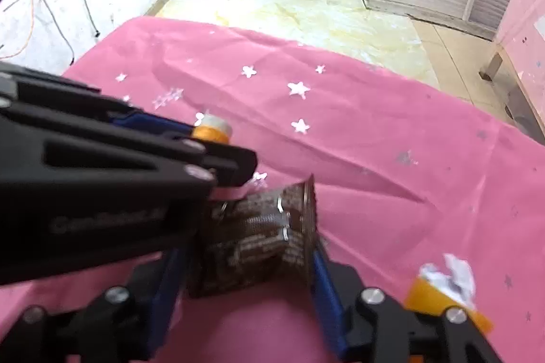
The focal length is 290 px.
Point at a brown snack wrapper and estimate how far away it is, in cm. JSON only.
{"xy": [256, 239], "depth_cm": 11.6}
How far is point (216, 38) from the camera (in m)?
0.228
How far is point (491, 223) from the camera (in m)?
0.122
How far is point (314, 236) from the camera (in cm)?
11.3
